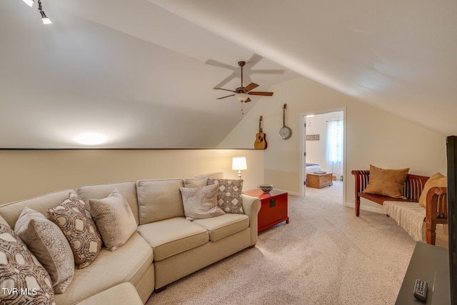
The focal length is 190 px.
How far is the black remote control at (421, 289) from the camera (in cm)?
95.9
